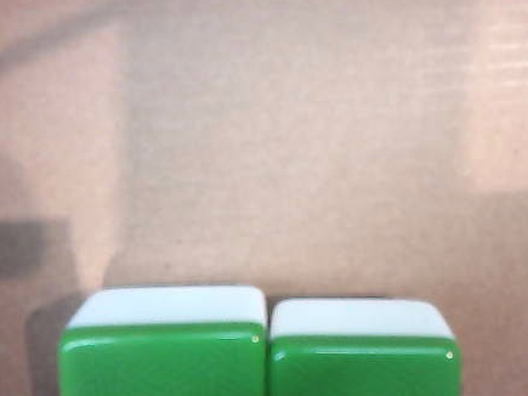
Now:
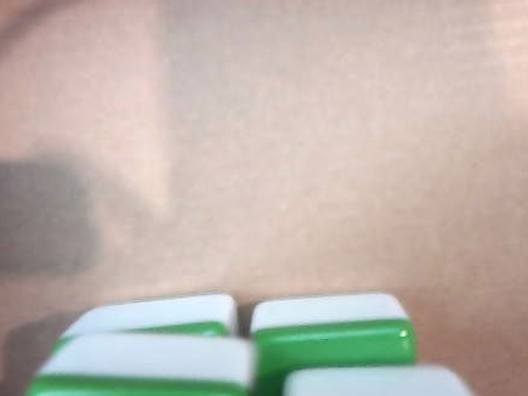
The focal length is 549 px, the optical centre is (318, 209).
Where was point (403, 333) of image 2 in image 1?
moved
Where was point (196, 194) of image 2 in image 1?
[224, 167]
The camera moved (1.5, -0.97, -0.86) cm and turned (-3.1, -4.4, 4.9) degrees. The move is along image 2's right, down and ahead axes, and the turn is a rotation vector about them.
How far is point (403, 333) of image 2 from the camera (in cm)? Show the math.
Match in image 1: it moved, so can't triangulate
Depth by eye ≈ 10.5 cm
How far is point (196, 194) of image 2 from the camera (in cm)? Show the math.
Match in image 1: (224, 167)
Lens distortion: small
Corrected for the turn = (224, 167) rotated by (3.1, 4.4, -4.9) degrees = (262, 144)
Disparity in x = 262 - 196 = 66 px
Pixels from centre = 262 - 318 = -56 px
Depth = (focal length × move right - pixels from centre × move ahead) / disparity = (549 × 1.5 - (-56) × (-0.86)) / 66 = (823.5 - 48.16) / 66 = 775.34 / 66 = 11.7 cm
